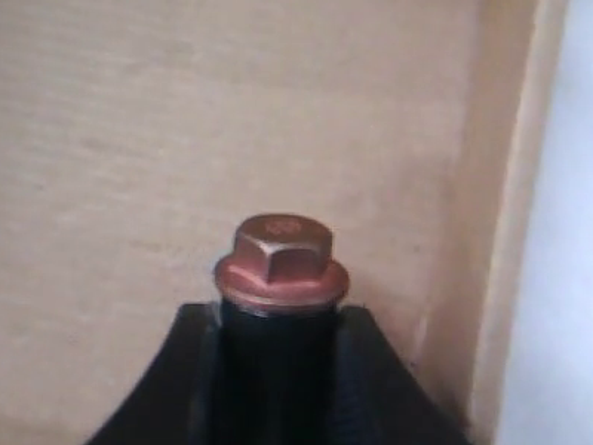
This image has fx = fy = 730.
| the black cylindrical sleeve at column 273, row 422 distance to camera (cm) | 10 |
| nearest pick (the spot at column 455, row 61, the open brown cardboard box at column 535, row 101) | open brown cardboard box at column 535, row 101 |
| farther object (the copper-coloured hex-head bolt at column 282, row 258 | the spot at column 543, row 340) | spot at column 543, row 340 |
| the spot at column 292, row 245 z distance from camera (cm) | 10 |
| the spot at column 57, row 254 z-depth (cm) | 15 |
